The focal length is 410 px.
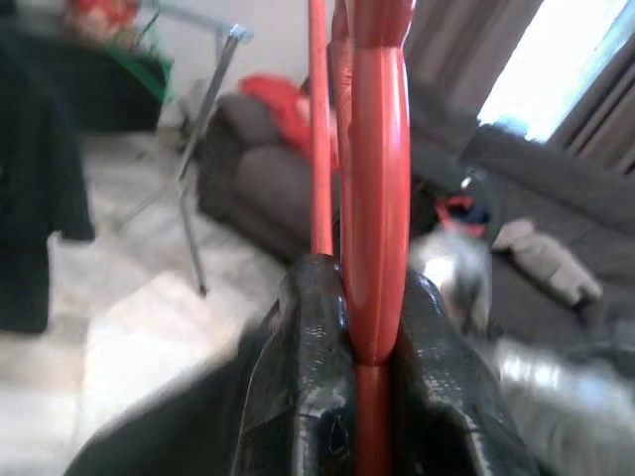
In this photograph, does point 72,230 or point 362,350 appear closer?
point 362,350

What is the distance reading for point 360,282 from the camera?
0.209ft

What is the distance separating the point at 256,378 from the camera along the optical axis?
0.063 meters

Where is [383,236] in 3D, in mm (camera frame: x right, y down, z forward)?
(9, 0, 62)

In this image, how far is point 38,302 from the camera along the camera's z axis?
0.826m

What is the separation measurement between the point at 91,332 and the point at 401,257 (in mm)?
1213

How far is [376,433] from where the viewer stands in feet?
0.213

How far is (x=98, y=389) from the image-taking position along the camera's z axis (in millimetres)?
952

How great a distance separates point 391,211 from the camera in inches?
2.42

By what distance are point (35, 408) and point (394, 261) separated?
109.3 cm

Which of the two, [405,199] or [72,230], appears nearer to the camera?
[405,199]

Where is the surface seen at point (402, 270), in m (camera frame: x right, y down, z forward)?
(0.013, 0.005, 0.063)

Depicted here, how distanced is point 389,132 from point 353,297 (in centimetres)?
2.6

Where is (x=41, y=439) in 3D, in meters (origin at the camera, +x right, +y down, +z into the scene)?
(-0.579, 0.421, 0.836)

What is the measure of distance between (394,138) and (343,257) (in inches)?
0.82

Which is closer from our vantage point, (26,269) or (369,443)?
(369,443)

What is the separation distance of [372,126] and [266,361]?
0.040 metres

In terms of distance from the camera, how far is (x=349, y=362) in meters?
0.062

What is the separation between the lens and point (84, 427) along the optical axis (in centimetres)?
87.6

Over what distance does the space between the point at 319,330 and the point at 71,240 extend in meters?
0.859

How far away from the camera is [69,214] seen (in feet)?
2.465
